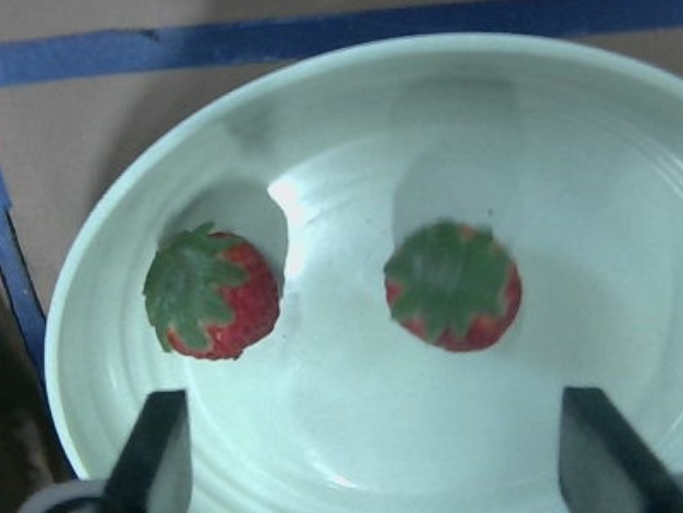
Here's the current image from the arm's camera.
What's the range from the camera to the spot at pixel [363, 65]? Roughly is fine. about 15 centimetres
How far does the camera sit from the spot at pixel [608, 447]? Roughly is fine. about 14 centimetres
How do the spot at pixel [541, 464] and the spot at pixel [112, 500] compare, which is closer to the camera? the spot at pixel [112, 500]
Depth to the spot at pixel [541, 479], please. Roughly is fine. about 25 centimetres
